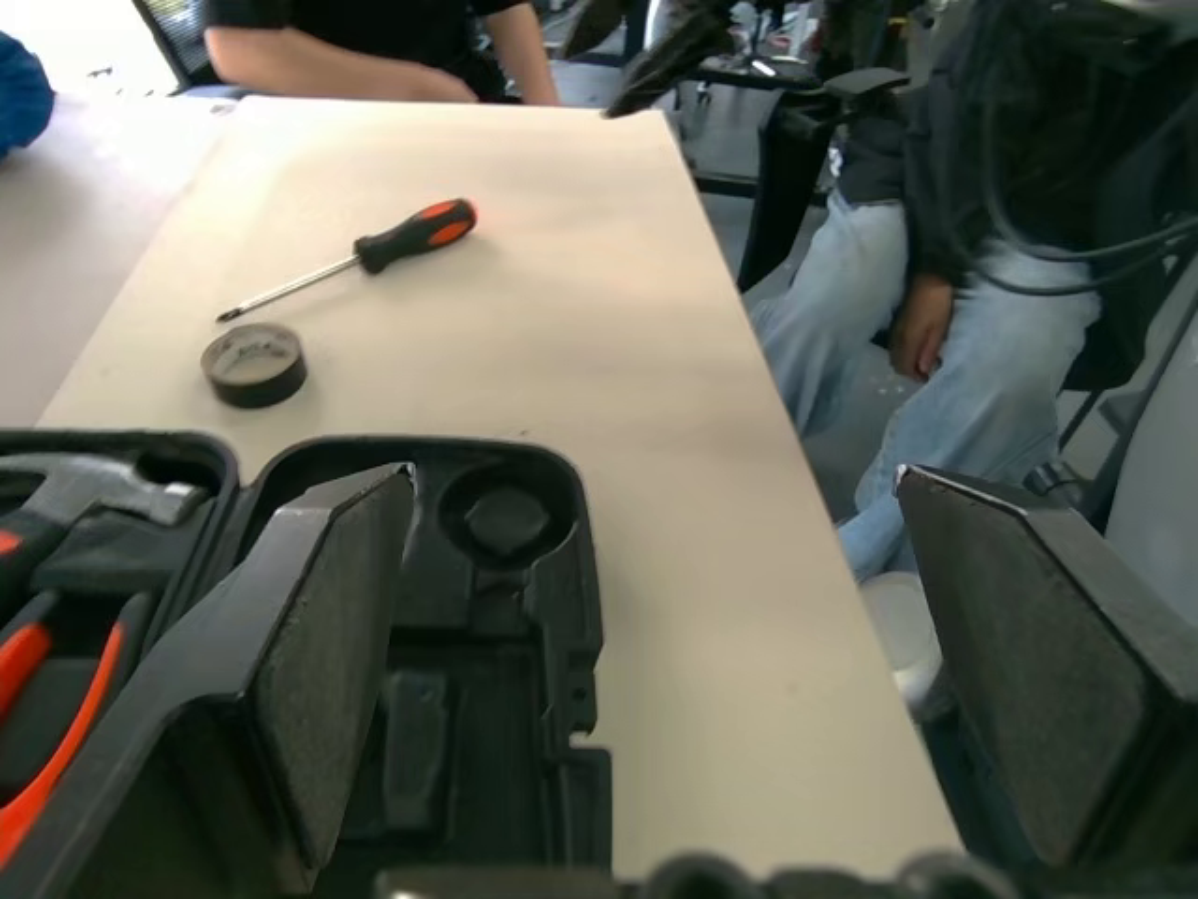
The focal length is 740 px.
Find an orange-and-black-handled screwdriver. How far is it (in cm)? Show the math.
Position in the image: (438, 225)
Edges: (221, 313), (474, 211)
Size in pixels = √((474 - 221)² + (313 - 211)²) = 273 px
Real size ≈ 17.1 cm
Depth = focal length × real size / size in pixels = 740 × 17.1 / 273 = 46.4 cm
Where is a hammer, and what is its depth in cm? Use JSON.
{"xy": [81, 486], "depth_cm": 30.8}
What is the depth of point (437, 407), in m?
0.381
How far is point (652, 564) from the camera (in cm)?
31.8
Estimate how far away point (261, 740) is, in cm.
6.0
